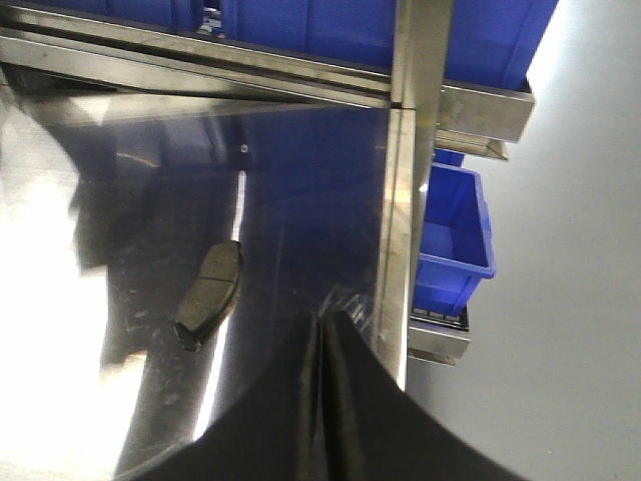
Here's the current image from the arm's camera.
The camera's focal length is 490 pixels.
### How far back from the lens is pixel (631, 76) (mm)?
2509 mm

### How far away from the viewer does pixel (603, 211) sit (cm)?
175.1 cm

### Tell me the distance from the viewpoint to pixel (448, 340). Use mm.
1074 mm

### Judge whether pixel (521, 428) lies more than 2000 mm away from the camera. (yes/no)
No

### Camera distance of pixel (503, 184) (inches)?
73.3 in

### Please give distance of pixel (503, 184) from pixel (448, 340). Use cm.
97.6 cm

